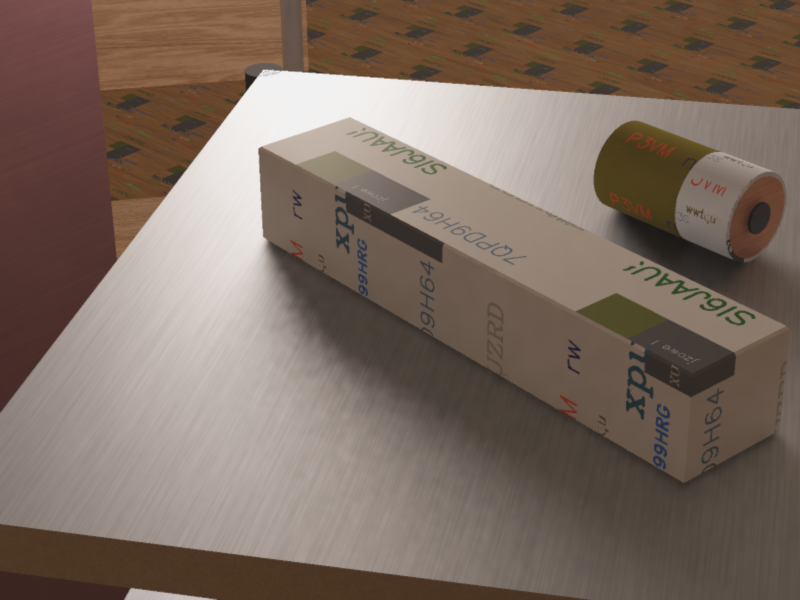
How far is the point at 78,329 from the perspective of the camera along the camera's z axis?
58.2 cm

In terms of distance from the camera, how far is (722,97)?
391.2 centimetres

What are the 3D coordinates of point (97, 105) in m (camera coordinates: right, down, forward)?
(-0.225, -0.145, 1.330)

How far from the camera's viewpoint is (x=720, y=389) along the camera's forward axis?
0.496m

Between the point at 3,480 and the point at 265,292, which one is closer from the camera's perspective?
the point at 3,480

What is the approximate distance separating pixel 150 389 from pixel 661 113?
0.919ft

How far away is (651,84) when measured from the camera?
3.982m

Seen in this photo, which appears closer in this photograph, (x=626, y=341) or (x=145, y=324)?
(x=626, y=341)

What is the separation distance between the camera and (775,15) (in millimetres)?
4359

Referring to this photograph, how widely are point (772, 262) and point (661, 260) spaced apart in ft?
0.125

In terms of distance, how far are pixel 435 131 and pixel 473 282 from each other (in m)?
0.183

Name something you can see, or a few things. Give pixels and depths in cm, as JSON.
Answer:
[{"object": "box", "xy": [530, 295], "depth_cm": 52.8}]

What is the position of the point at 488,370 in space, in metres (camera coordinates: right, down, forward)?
(0.028, 0.022, 0.557)

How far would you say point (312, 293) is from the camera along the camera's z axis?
602 mm

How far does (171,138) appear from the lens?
3.750m

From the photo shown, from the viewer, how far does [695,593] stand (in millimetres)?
460

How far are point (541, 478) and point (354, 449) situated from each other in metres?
0.056

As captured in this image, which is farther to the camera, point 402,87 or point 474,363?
point 402,87
